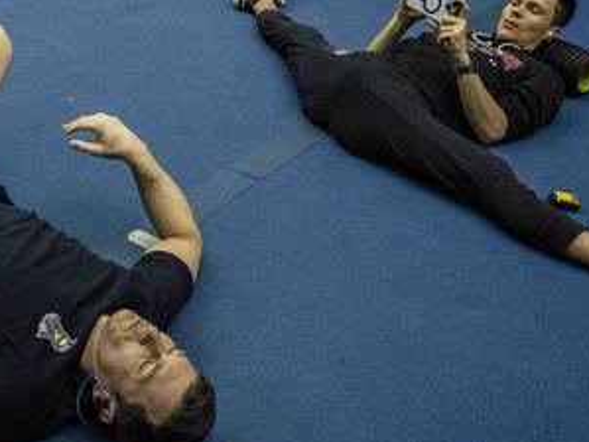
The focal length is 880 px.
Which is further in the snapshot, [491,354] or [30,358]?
[491,354]

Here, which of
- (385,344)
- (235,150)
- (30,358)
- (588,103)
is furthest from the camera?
(588,103)

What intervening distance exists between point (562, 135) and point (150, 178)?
1525 mm

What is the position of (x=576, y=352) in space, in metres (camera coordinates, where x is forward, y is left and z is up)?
(2.13, -0.63, -0.29)

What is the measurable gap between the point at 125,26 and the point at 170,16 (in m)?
0.21

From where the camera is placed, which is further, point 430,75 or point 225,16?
point 225,16

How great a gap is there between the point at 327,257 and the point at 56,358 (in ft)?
2.84

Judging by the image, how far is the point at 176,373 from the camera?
5.25ft

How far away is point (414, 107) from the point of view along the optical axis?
8.49ft

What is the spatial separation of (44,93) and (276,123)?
773 mm

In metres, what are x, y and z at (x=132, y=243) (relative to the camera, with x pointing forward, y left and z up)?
(2.25, 0.42, -0.06)

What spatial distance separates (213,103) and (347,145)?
48 cm

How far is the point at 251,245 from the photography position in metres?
2.30

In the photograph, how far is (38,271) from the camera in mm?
1723

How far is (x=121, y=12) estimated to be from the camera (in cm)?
338

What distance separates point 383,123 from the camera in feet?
8.49

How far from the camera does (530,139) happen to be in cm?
290

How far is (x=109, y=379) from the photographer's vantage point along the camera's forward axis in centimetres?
161

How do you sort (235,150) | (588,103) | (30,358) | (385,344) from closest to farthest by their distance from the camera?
(30,358)
(385,344)
(235,150)
(588,103)

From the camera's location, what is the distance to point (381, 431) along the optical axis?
187 cm

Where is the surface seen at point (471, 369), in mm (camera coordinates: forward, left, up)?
(2038, -386, -327)

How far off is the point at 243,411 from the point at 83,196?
0.85 m

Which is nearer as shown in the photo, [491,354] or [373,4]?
[491,354]
